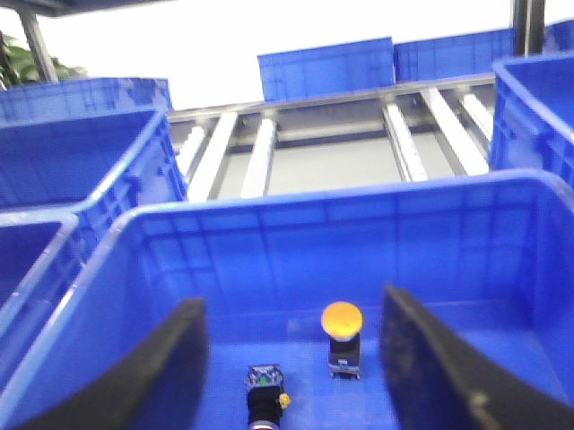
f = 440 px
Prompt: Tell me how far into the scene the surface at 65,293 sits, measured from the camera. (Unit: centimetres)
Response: 42.3

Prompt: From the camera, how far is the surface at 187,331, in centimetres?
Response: 9.5

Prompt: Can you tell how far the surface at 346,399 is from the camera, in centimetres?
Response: 42.0

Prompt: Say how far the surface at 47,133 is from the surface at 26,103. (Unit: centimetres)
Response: 86.6

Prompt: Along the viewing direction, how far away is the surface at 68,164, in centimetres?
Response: 79.4

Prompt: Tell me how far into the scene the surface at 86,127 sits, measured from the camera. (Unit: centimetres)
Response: 75.0

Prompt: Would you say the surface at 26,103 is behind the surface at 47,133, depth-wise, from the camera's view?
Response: Yep

